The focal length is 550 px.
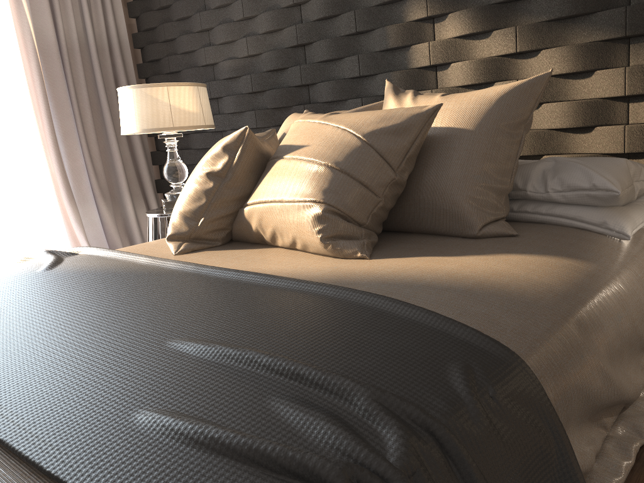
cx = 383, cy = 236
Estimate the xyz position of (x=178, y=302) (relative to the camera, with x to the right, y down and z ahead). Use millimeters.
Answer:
(-424, 138, 1151)

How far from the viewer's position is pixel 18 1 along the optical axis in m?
3.21

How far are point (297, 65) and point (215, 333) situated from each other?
7.35ft

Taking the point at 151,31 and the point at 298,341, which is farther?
the point at 151,31

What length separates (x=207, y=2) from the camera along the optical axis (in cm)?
327

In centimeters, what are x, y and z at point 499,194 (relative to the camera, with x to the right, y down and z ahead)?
(35, -12, 164)

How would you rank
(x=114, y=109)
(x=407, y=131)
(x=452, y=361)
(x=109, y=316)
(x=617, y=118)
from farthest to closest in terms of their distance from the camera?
(x=114, y=109) > (x=617, y=118) > (x=407, y=131) > (x=109, y=316) > (x=452, y=361)

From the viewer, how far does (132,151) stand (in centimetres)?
390

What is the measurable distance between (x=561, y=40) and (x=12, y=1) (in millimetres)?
3105

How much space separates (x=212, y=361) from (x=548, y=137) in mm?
1690

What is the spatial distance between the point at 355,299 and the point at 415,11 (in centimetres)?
173

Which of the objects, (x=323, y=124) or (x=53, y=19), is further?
(x=53, y=19)

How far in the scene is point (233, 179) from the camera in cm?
173

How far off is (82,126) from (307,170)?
8.77ft

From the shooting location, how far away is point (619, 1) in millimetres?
1923

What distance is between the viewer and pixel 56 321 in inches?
43.6

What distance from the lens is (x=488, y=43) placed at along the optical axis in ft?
7.33

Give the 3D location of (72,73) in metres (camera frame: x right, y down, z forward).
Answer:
(-1.99, -1.04, 3.54)

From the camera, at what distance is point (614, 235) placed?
5.24 ft

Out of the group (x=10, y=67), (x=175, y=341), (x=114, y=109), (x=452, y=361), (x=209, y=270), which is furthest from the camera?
(x=114, y=109)

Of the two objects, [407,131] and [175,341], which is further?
[407,131]

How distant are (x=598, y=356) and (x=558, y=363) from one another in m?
0.16

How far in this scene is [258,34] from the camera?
303 centimetres
